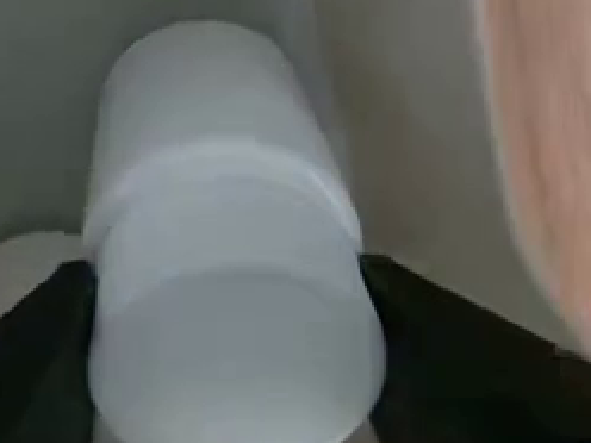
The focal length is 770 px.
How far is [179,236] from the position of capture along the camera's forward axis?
0.09m

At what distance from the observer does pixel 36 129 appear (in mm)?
143

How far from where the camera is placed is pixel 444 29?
0.521 ft

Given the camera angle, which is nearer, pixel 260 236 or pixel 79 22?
pixel 260 236

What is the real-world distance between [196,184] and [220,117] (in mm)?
14

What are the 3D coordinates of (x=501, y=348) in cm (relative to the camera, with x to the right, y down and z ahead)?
(2.0, 1.2, 8.2)

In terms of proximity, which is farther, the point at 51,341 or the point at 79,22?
the point at 79,22

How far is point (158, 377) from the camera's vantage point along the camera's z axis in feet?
0.28

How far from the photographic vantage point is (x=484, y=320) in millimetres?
89

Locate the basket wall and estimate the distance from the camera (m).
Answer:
(380, 22), 0.156 m

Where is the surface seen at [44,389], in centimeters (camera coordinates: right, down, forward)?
(-2.4, 1.6, 7.2)

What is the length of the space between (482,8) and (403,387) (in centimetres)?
9.5

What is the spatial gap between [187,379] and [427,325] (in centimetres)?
2.7

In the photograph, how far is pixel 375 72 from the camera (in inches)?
6.25

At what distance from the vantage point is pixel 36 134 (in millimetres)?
143

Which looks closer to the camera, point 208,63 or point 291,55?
point 208,63

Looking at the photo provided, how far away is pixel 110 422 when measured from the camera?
0.09 meters
